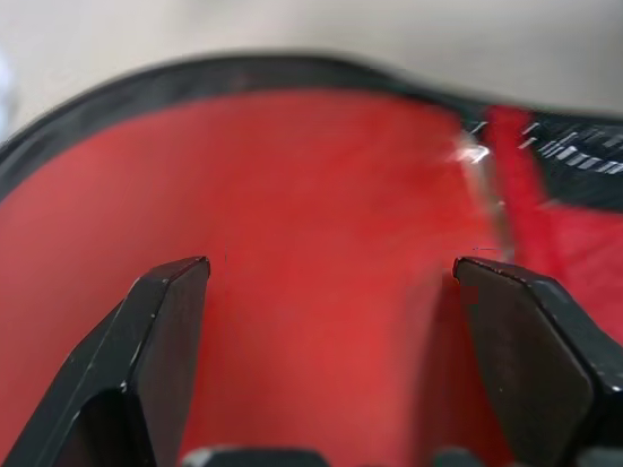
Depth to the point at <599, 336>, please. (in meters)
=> Roughly 0.066 meters.
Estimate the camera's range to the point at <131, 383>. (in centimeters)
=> Roughly 6.0 centimeters.
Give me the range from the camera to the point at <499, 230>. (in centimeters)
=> Roughly 11.1 centimeters.
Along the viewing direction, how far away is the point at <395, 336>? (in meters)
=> Roughly 0.099 meters.
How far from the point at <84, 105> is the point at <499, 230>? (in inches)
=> Roughly 5.4 inches.
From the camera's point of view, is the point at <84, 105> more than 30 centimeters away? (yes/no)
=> No.
